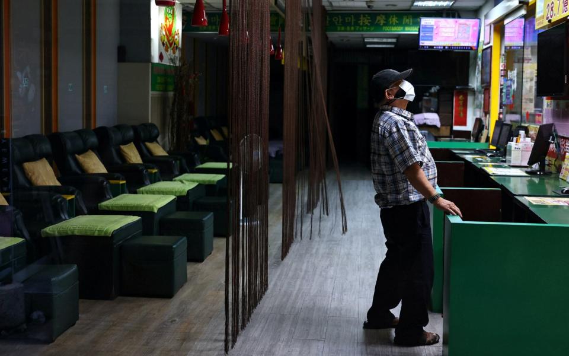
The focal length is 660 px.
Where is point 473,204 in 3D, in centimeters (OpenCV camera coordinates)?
(109, 16, 381)

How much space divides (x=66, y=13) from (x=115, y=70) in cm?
216

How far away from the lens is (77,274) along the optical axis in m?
3.54

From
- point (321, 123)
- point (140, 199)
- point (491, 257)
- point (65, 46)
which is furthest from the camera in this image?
point (321, 123)

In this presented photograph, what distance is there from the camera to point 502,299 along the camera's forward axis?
2662 mm

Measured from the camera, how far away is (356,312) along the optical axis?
12.8ft

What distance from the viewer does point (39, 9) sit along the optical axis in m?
3.43

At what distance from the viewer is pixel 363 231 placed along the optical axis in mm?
6445

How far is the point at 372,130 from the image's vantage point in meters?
3.33

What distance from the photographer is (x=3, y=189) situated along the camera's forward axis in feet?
8.30

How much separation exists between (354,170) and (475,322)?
10074mm

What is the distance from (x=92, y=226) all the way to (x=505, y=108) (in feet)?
18.6

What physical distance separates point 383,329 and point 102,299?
5.64 feet

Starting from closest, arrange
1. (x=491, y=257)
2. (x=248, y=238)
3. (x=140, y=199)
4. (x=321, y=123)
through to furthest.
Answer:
(x=491, y=257)
(x=248, y=238)
(x=140, y=199)
(x=321, y=123)

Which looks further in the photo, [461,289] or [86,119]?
[86,119]

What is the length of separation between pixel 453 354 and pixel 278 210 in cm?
503

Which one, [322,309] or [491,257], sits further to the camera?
[322,309]

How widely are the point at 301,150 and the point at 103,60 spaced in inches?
108

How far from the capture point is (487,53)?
29.8ft

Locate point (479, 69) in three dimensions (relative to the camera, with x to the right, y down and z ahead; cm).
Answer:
(288, -160, 974)

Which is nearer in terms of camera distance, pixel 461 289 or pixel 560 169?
pixel 461 289

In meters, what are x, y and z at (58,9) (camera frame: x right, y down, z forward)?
(-1.73, -1.29, 5.06)

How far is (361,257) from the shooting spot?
535 cm
